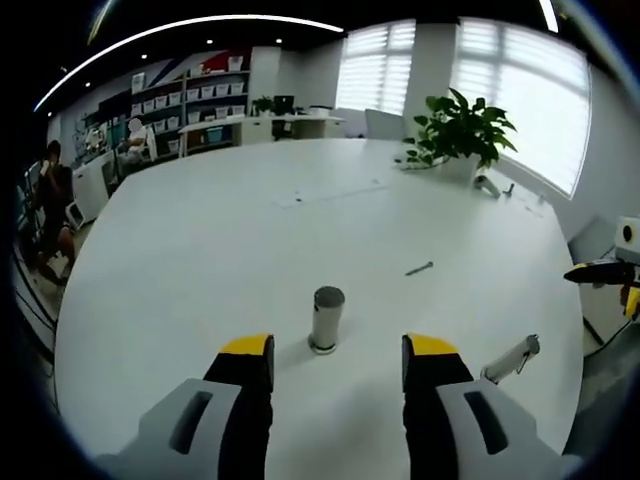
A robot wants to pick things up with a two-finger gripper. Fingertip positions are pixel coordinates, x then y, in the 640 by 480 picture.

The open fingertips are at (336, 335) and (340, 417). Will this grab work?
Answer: No

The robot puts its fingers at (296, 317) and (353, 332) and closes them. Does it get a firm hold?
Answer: Yes

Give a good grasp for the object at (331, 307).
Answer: [[279, 327], [368, 316]]

